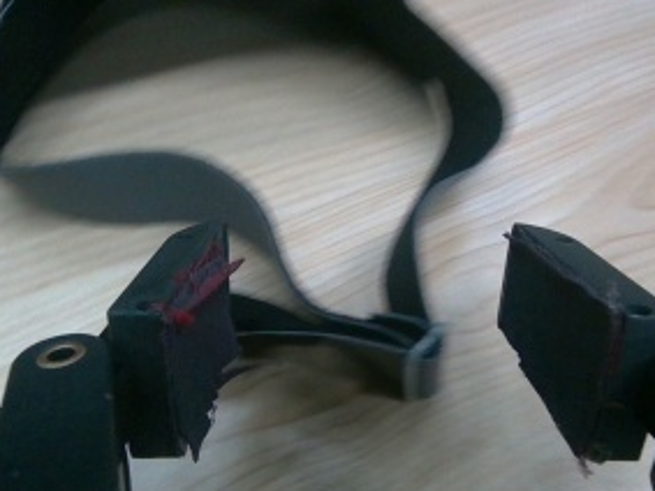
Input: How far off is the spot at pixel (322,357) from whoever took this picture? No need to be exact. Tell me briefly.
Output: I'd estimate 128mm.
Input: How far is the spot at pixel (600,457) from where the picture was taken? No need to be exact. Tell me briefly.
Output: Roughly 78mm from the viewpoint.
Input: The spot at pixel (89,466) and the spot at pixel (193,237): which of them is farther from the lens? Tell me briefly.
Output: I think the spot at pixel (193,237).
Input: Estimate the camera's range to the spot at pixel (387,135). No need to be exact. Tell me briefly.
Output: I'd estimate 180mm.
Input: Which object lies further away from the lens, the spot at pixel (45,487) or the spot at pixel (329,121)? Tell me briefly.
Output: That's the spot at pixel (329,121).
Input: Please give distance of the spot at pixel (193,237) from the spot at pixel (600,457). No need to be exact. Tell me briefly.
Output: 77mm
Input: Measure how far the spot at pixel (387,135) and the spot at pixel (322,357) are from each other. No need to be exact. Tell me briefly.
Output: That's roughly 89mm.
